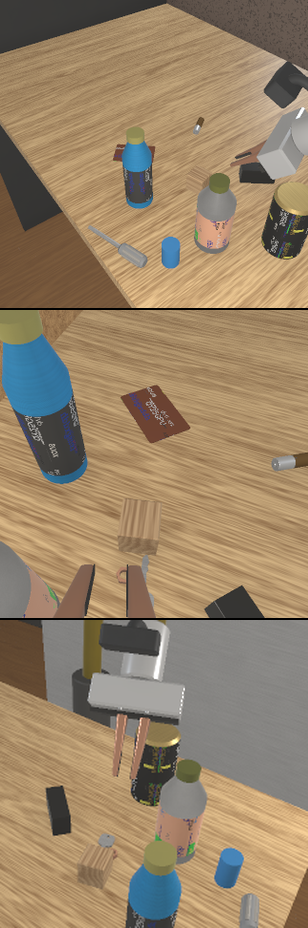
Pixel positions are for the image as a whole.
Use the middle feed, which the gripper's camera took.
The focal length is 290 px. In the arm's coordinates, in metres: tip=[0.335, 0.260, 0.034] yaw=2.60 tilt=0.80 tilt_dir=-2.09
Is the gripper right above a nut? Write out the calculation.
Nut: at (119, 573)
Spot straight below the gripper: (119, 609)
Error right in the picture ~ 0.000 m
Error up in the picture ~ 0.028 m
Picture right, in the arm's axes = (cos(yaw), sin(yaw)) = (cos(2.60), sin(2.60)) = (-0.857, 0.516)
Picture up, in the arm's axes = (-sin(yaw), cos(yaw)) = (-0.516, -0.857)
Move = error right * picture right + error up * picture up = 0.000 * (-0.857, 0.516) + 0.028 * (-0.516, -0.857) = (-0.014, -0.024) m
Target = tip + move = (0.335, 0.260) + (-0.014, -0.024) = (0.321, 0.236) m
Length of the move = sqrt((-0.014)**2 + (-0.024)**2) = 0.028 m
Lined up (within 0.02 m)? 0.028 >= 0.02, so no
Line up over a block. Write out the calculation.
Block: at (140, 526)
Spot straight below the gripper: (119, 609)
Error right in the picture ~ 0.017 m
Error up in the picture ~ 0.058 m
Picture right, in the arm's axes = (cos(yaw), sin(yaw)) = (cos(2.60), sin(2.60)) = (-0.857, 0.516)
Picture up, in the arm's axes = (-sin(yaw), cos(yaw)) = (-0.516, -0.857)
Move = error right * picture right + error up * picture up = 0.017 * (-0.857, 0.516) + 0.058 * (-0.516, -0.857) = (-0.044, -0.041) m
Target = tip + move = (0.335, 0.260) + (-0.044, -0.041) = (0.291, 0.219) m
Length of the move = sqrt((-0.044)**2 + (-0.041)**2) = 0.060 m
Lined up already (within 0.02 m)? 0.060 >= 0.02, so no
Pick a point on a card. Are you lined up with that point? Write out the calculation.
Card: at (154, 413)
Spot straight below the gripper: (119, 609)
Error right in the picture ~ 0.037 m
Error up in the picture ~ 0.226 m
Picture right, in the arm's axes = (cos(yaw), sin(yaw)) = (cos(2.60), sin(2.60)) = (-0.857, 0.516)
Picture up, in the arm's axes = (-sin(yaw), cos(yaw)) = (-0.516, -0.857)
Move = error right * picture right + error up * picture up = 0.037 * (-0.857, 0.516) + 0.226 * (-0.516, -0.857) = (-0.148, -0.175) m
Target = tip + move = (0.335, 0.260) + (-0.148, -0.175) = (0.187, 0.085) m
Length of the move = sqrt((-0.148)**2 + (-0.175)**2) = 0.229 m
Lined up (within 0.02 m)? 0.229 >= 0.02, so no
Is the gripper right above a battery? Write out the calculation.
Battery: at (297, 460)
Spot straight below the gripper: (119, 609)
Error right in the picture ~ 0.182 m
Error up in the picture ~ 0.146 m
Picture right, in the arm's axes = (cos(yaw), sin(yaw)) = (cos(2.60), sin(2.60)) = (-0.857, 0.516)
Picture up, in the arm's axes = (-sin(yaw), cos(yaw)) = (-0.516, -0.857)
Move = error right * picture right + error up * picture up = 0.182 * (-0.857, 0.516) + 0.146 * (-0.516, -0.857) = (-0.231, -0.031) m
Target = tip + move = (0.335, 0.260) + (-0.231, -0.031) = (0.104, 0.229) m
Length of the move = sqrt((-0.231)**2 + (-0.031)**2) = 0.233 m
Lined up (within 0.02 m)? 0.233 >= 0.02, so no
